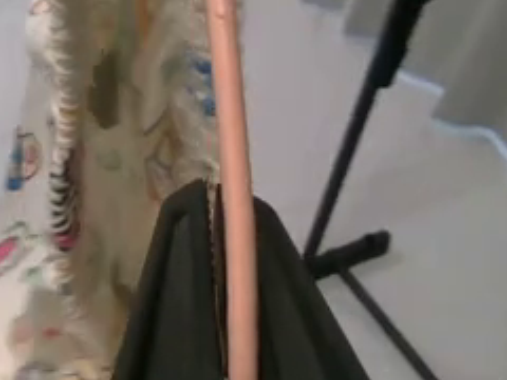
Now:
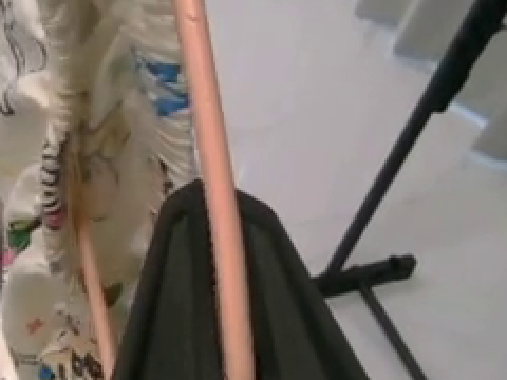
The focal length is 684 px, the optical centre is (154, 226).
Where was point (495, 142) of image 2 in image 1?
[453, 108]
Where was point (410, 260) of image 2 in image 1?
[385, 236]
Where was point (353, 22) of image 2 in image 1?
[300, 9]
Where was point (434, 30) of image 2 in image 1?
[374, 8]
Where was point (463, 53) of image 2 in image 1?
[397, 27]
